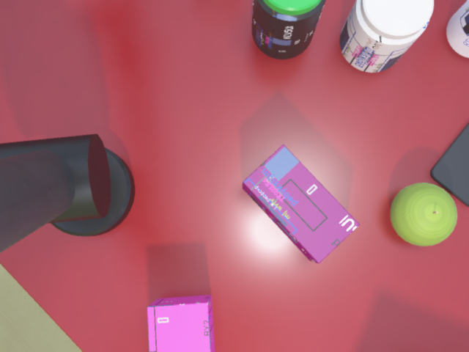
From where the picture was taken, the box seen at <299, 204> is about 22.9 inches away.
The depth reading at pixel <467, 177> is 25.7 inches.
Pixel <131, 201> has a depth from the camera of 25.4 inches.
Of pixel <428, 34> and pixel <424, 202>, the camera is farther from pixel <428, 34>.
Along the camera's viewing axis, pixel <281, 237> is 25.8 inches out.
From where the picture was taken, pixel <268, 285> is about 25.5 inches away.
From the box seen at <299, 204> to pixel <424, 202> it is 5.7 inches.
